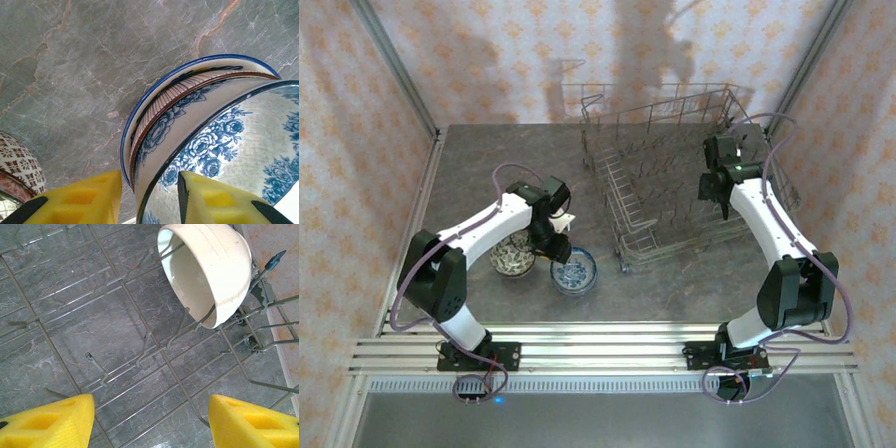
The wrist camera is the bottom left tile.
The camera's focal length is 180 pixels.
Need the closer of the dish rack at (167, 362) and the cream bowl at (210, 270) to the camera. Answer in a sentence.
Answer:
The cream bowl is closest.
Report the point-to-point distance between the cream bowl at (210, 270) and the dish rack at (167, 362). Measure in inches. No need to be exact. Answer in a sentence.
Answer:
They're about 5 inches apart.
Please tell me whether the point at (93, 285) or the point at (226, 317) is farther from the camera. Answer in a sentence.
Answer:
The point at (93, 285) sits farther back.
